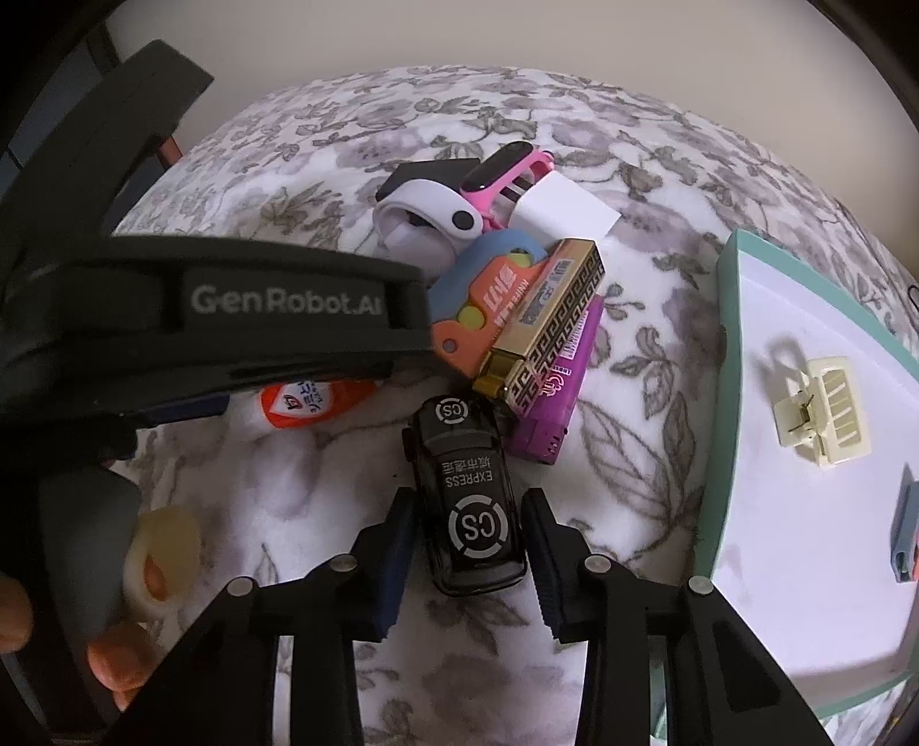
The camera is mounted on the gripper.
The width across the toy car at [451, 441] works out to 2.9 cm.
The z-distance from the camera to the floral blanket at [294, 169] is 23.0 cm.
The vector from the floral blanket at [294, 169] to the toy car at [451, 441] has a length of 28.4 cm.
Seen from the camera, the toy car at [451, 441] lies at a depth of 11.4 cm.
